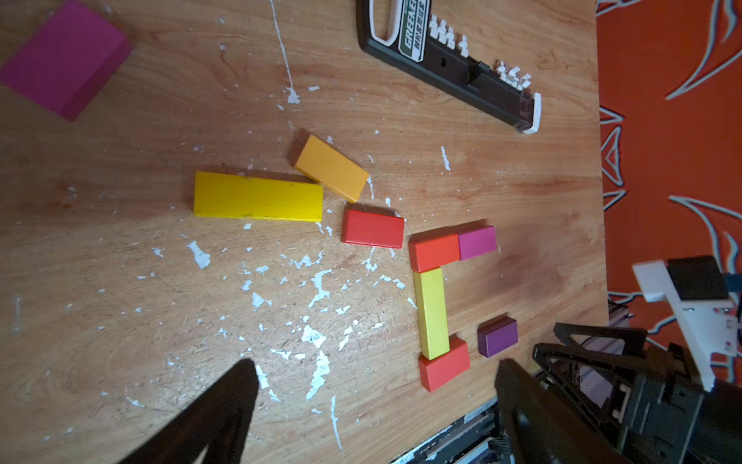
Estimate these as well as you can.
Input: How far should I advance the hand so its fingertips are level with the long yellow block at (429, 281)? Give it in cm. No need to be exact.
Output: 16 cm
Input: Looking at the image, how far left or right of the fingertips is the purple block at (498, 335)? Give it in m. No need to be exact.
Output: Right 0.16 m
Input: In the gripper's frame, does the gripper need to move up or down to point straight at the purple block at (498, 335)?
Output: Down
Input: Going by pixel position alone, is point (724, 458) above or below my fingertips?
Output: Below
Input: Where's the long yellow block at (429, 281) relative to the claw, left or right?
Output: Right
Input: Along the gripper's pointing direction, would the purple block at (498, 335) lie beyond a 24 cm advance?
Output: No
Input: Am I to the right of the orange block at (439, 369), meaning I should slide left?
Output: No
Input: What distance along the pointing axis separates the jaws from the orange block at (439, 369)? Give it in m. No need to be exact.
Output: 0.12 m
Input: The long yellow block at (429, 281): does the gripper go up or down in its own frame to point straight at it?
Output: Down
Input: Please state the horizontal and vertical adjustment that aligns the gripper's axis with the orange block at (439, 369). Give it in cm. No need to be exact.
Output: Right 7 cm, down 17 cm
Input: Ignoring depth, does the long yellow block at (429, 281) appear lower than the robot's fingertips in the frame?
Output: No
